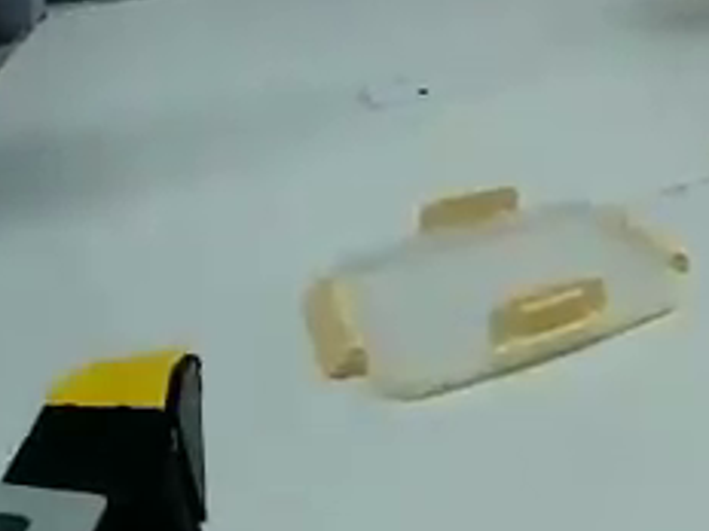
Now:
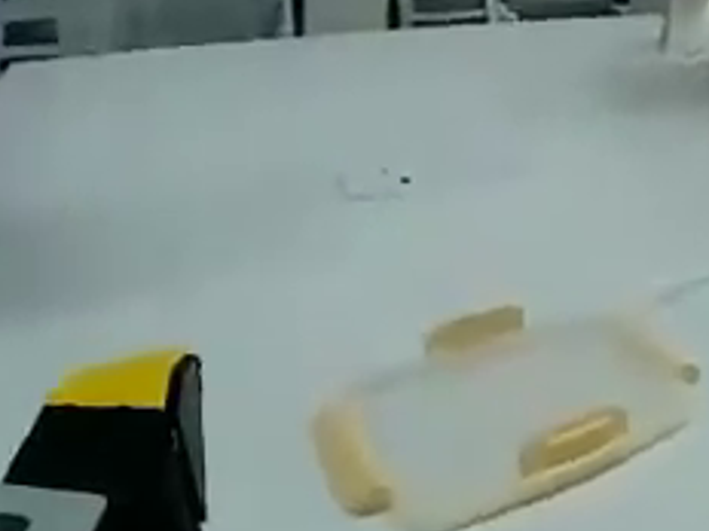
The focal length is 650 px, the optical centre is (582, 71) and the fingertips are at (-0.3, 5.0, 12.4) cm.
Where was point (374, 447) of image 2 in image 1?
[357, 315]
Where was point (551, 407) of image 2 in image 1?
[538, 284]
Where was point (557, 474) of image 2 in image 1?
[536, 344]
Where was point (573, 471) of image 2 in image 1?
[553, 342]
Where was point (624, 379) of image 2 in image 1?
[612, 261]
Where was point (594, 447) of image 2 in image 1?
[573, 317]
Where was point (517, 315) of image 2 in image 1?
[512, 197]
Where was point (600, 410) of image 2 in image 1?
[580, 281]
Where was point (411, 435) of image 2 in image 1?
[396, 306]
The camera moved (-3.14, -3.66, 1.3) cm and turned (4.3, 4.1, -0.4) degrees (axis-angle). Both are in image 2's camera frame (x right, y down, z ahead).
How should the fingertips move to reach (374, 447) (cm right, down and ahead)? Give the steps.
Same point in image 1: (357, 315)
Lens distortion: too large to triangulate
Depth ≈ 26.8 cm
Right of the camera ≈ -10.2 cm
Down from the camera ≈ 18.5 cm
Offset = (right, down, depth) − fingertips = (-10.2, 18.5, 26.8) − (-0.3, 5.0, 12.4) = (-9.9, 13.5, 14.4) cm
Would the fingertips close on that exact spot? no
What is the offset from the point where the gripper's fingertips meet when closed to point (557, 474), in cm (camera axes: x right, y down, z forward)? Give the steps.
Same point in image 1: (536, 344)
Lens distortion: large, but it has little effect on this depth
Without the rotation = (536, 344) rotated by (-4.3, -4.1, 0.4) degrees = (484, 405)
Disparity in x = 484 − 557 = -73 px
Pixels from centre = 484 − 582 = -98 px
Depth = (focal length × move right − pixels from centre × move ahead) / disparity = (650 × (-3.14) − (-98) × 1.3) / (-73) = (-2041 − (-127.4)) / (-73) = -1913.6 / (-73) = 26.2 cm
Right of the camera ≈ -1.2 cm
Down from the camera ≈ 18.9 cm
Offset = (right, down, depth) − fingertips = (-1.2, 18.9, 26.2) − (-0.3, 5.0, 12.4) = (-0.9, 13.9, 13.8) cm
Would the fingertips close on that exact spot? no
